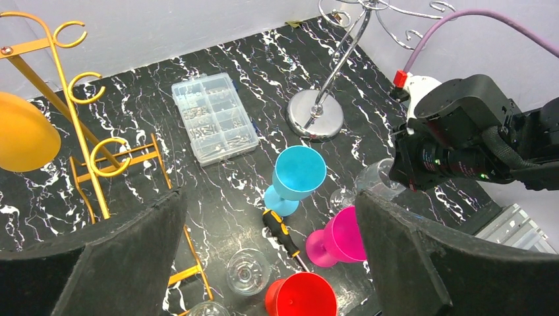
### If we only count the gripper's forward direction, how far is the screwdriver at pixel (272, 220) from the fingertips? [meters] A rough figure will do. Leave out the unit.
0.18

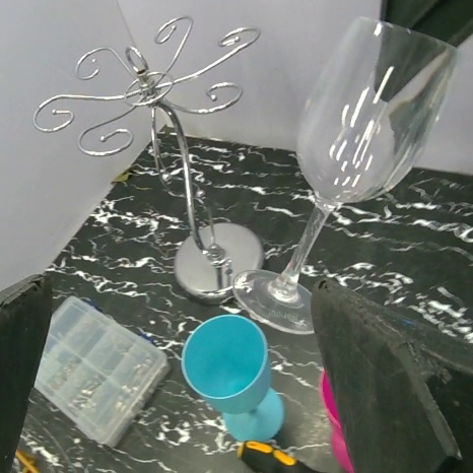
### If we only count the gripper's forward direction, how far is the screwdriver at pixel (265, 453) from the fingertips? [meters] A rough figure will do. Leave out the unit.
0.04

